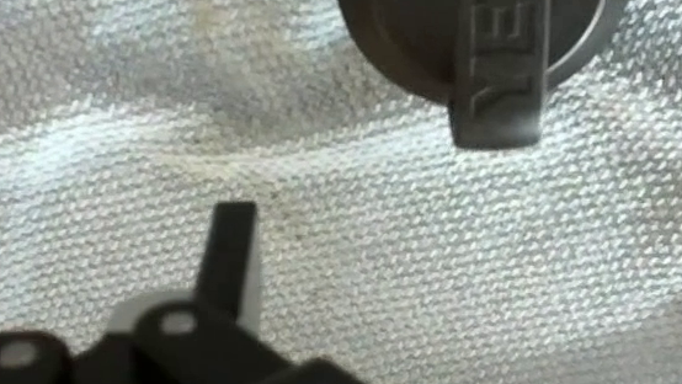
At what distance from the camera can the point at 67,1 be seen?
0.278 meters

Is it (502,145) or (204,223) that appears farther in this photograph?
(204,223)

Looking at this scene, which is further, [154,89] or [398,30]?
[154,89]

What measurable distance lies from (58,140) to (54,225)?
3.5 centimetres

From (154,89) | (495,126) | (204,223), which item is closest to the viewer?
(495,126)

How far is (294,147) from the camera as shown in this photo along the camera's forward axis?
0.295m

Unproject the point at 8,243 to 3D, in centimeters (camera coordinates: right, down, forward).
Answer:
(-11.8, 1.8, 32.1)

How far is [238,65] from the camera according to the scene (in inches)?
11.25

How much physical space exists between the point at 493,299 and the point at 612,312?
0.140 ft

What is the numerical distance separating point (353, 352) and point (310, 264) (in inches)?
1.58

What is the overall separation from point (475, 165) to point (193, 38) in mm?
100

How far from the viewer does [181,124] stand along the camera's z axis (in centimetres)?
29.3

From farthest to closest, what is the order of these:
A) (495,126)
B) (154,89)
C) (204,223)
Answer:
1. (204,223)
2. (154,89)
3. (495,126)

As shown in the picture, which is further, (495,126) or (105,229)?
(105,229)

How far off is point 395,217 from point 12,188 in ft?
0.434

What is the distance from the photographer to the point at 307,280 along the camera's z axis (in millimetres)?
324

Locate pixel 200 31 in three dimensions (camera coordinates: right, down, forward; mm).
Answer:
(-44, -51, 282)

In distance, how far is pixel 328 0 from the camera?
0.891ft

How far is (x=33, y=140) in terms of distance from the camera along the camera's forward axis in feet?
0.978

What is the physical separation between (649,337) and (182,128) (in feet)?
0.596

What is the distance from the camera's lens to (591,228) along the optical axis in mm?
308

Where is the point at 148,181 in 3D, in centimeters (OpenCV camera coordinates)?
(-6.6, -0.4, 30.8)

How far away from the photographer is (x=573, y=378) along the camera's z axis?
0.336m
